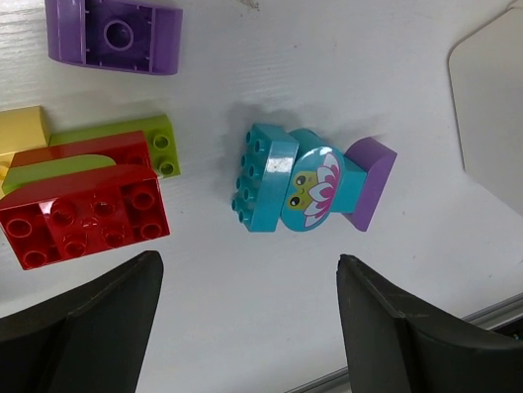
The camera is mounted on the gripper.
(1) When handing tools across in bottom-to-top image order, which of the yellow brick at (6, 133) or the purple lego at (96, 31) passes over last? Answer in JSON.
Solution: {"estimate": "the purple lego"}
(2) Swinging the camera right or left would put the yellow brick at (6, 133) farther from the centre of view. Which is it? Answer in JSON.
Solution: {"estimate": "right"}
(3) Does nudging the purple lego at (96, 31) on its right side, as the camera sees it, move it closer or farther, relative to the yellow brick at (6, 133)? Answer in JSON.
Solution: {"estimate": "closer"}
